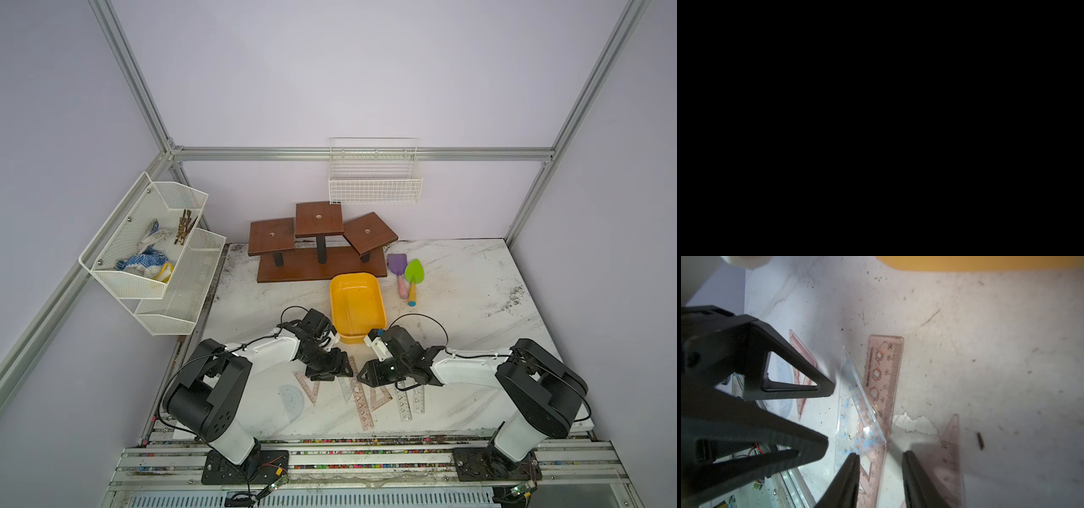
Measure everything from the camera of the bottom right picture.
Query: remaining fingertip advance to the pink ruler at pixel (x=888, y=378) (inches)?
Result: 1.3 in
